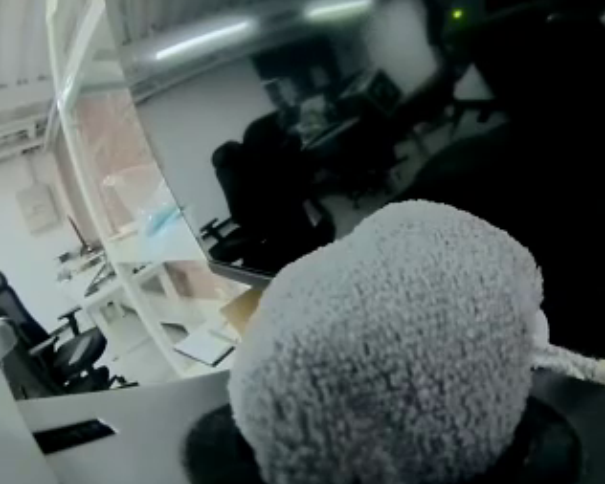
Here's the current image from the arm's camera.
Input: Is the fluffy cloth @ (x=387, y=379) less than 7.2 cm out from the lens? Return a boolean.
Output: True
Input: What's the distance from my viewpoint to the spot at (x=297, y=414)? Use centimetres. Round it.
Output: Looks like 6 cm.
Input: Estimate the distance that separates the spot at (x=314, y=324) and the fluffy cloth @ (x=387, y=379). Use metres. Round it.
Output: That's roughly 0.02 m.
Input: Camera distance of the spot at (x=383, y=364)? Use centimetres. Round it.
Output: About 5 cm from the camera.
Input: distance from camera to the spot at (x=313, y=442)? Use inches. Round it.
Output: The depth is 2 in.
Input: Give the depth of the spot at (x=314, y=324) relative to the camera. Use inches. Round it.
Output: It's 2 in away.
